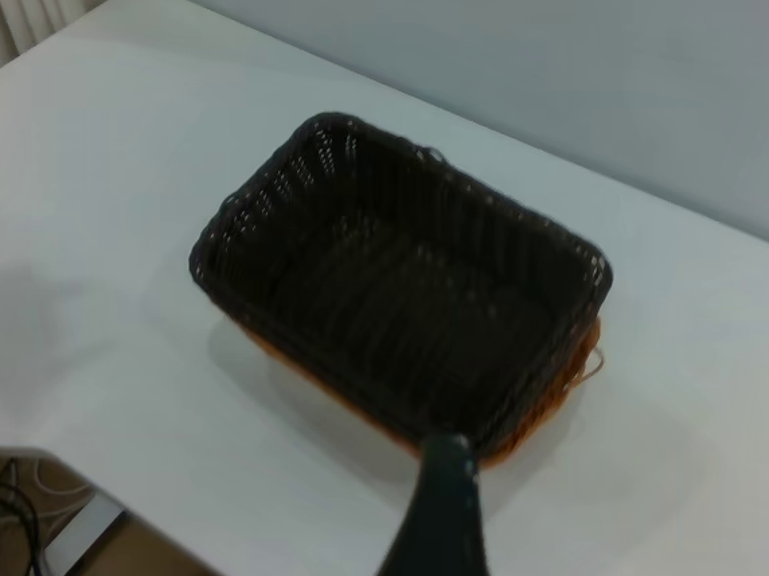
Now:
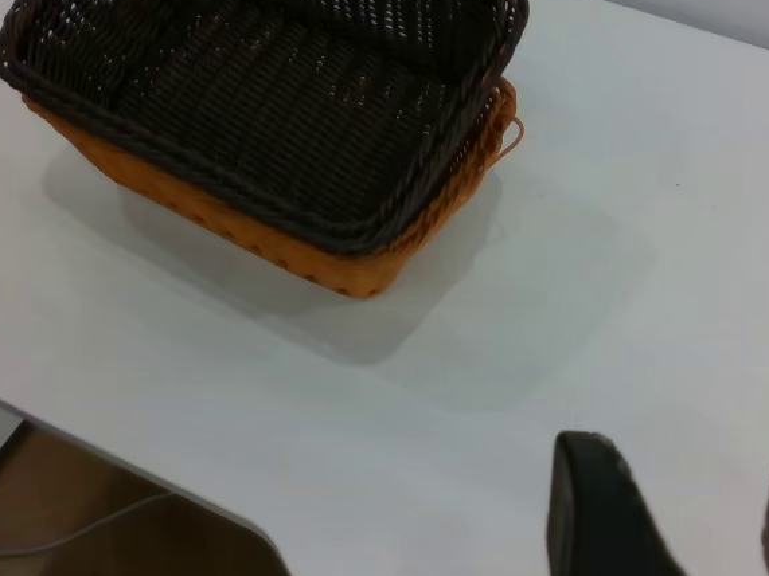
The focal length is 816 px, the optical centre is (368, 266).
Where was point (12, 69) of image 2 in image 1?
[204, 278]
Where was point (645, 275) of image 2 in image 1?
[703, 490]
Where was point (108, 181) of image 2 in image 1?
[258, 351]
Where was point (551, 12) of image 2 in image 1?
[641, 230]
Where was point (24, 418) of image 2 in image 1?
[177, 549]
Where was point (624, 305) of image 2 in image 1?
[681, 516]
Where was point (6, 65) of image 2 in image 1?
[198, 271]
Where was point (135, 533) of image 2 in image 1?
out of view
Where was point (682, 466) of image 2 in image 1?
out of view
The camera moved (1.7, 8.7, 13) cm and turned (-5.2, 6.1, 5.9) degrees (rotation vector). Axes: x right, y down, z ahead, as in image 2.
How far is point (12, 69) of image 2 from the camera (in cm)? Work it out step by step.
In image 1: (204, 278)
Lens distortion: small
With the camera's turn undone = (204, 278) rotated by (5.2, -6.1, -5.9) degrees = (109, 225)
Shift in y = 225 - 69 = 156 px
Pixels from centre = 225 - 266 = -41 px
Depth = (focal length * move down - pixels from centre * move ahead) / shift = (816 * 8.7 - (-41) * 13) / 156 = (7099.2 - (-533)) / 156 = 7632.2 / 156 = 48.9 cm
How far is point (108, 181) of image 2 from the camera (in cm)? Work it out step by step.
In image 1: (258, 351)
Lens distortion: small
With the camera's turn undone = (258, 351) rotated by (5.2, -6.1, -5.9) degrees = (175, 293)
Shift in y = 293 - 181 = 112 px
Pixels from centre = 293 - 266 = 27 px
Depth = (focal length * move down - pixels from centre * move ahead) / shift = (816 * 8.7 - 27 * 13) / 112 = (7099.2 - 351) / 112 = 6748.2 / 112 = 60.3 cm
